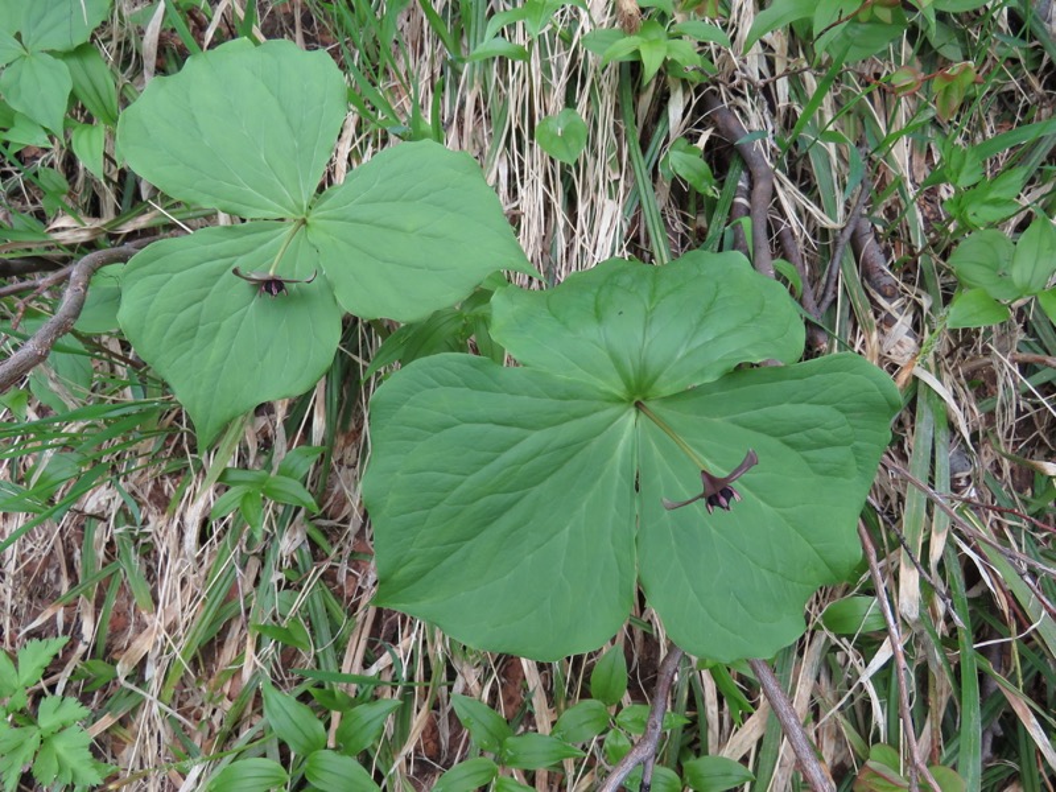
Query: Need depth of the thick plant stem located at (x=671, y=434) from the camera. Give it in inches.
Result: 17.3
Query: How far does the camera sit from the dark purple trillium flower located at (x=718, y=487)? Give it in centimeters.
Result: 37.2
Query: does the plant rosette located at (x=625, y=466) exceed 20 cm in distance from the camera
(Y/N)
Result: Y
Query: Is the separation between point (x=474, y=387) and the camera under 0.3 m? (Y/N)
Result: N
